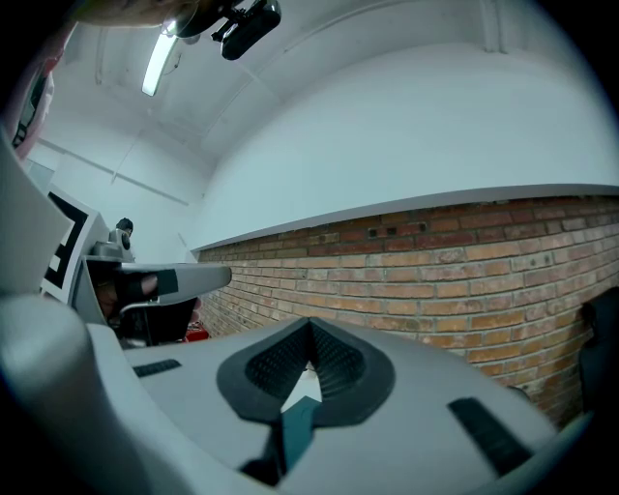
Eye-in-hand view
camera distance: point (404, 325) less than point (355, 284)?
a: No
b: Yes
-> b
What's the depth of point (213, 191) in this frame?
a: 167.6 centimeters
b: 115.9 centimeters
-> a
Between point (254, 179) and point (316, 295), which is at greater depth?
a: point (316, 295)
b: point (254, 179)
-> b
